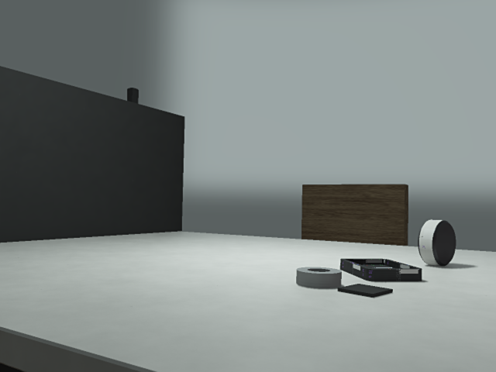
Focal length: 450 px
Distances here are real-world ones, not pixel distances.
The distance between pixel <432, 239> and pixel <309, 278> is 33.3 centimetres.
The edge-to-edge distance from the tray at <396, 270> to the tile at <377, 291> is 5.4 centimetres.
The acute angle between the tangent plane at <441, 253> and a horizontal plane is 89 deg.
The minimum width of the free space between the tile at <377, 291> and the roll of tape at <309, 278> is 1.6 centimetres.
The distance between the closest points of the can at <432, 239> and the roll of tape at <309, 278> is 27.1 centimetres.
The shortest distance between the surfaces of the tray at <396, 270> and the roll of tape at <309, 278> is 5.2 centimetres.
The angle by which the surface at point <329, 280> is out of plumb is 0 deg.
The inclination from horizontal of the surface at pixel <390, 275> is 90 deg.
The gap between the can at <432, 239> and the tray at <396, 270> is 9.1 centimetres.
